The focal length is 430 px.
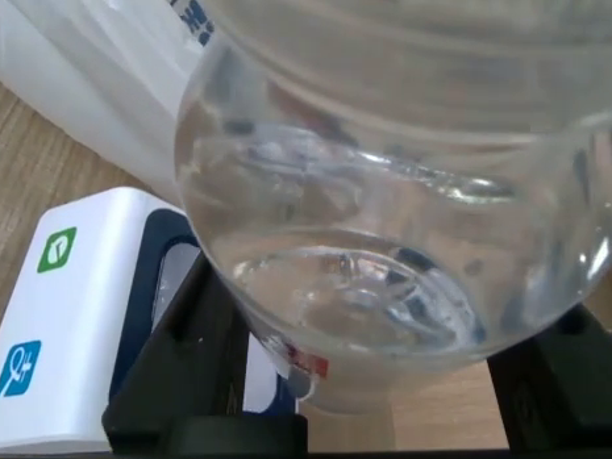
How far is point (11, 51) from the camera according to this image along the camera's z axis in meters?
0.186

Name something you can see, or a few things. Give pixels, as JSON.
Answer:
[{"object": "bottle", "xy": [412, 192]}, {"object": "scanner", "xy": [70, 337]}, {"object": "bag", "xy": [96, 74]}]

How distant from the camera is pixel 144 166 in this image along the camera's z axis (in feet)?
0.792

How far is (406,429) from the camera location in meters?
0.361

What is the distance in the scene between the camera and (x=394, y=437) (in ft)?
1.185

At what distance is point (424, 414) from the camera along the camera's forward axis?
1.174 feet

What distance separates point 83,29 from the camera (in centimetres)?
19.2

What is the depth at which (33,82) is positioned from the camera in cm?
19.7

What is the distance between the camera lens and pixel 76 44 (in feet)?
0.643
